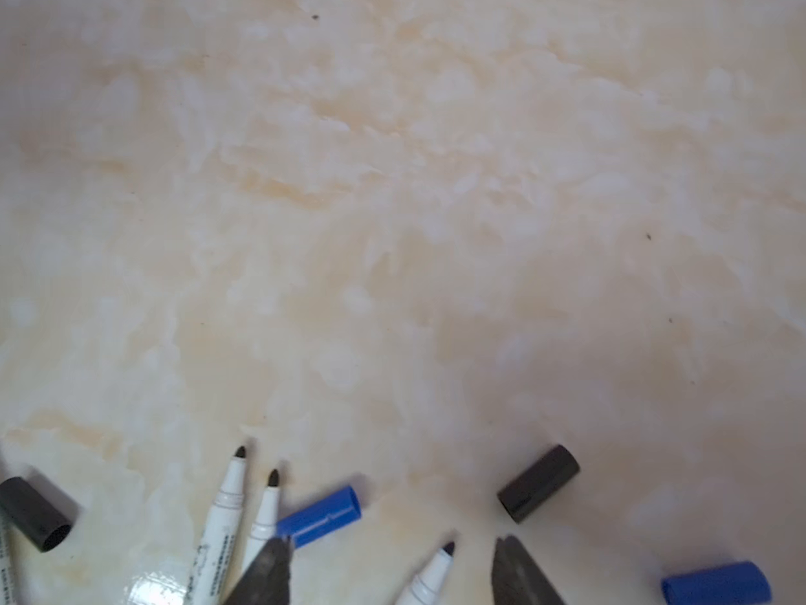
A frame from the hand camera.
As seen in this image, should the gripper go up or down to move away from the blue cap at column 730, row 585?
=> up
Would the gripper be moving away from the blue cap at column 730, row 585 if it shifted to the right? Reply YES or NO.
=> NO.
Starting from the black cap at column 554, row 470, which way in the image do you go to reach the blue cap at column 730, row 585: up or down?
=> down
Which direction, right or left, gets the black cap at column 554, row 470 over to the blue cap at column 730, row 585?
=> right
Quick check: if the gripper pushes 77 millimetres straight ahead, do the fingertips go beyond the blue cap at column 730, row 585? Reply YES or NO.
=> YES.
